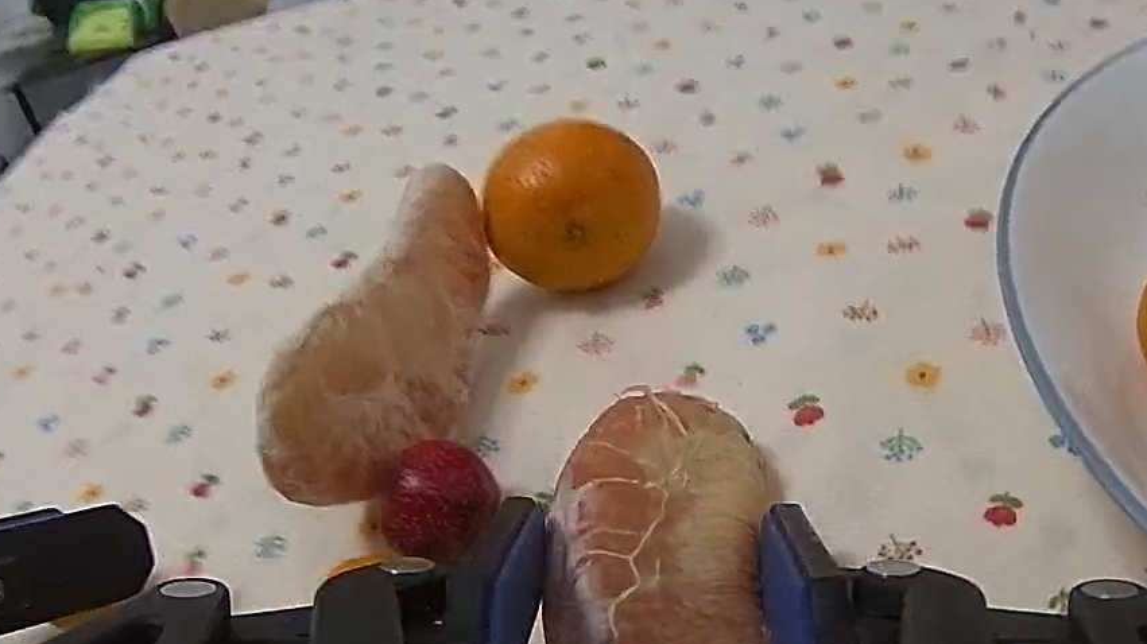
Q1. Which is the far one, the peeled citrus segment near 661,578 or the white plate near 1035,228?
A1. white plate

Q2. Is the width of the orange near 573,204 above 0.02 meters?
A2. Yes

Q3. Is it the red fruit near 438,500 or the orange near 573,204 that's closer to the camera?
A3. red fruit

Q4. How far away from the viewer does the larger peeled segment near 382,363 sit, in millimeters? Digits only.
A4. 195

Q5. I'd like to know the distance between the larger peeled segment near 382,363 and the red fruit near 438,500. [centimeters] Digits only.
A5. 3.2

